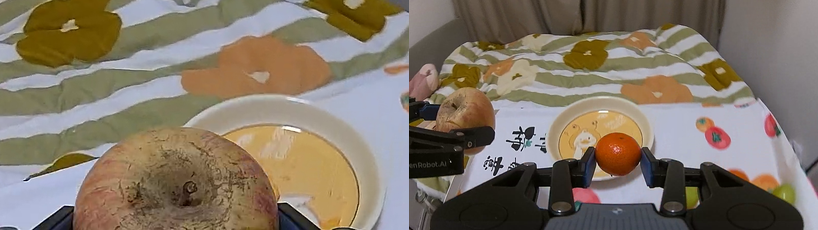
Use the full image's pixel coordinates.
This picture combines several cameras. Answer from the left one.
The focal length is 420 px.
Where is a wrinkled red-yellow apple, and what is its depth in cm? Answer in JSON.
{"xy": [176, 228], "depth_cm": 11.2}
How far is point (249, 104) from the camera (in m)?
0.422
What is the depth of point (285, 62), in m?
0.793
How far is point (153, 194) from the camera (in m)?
0.122
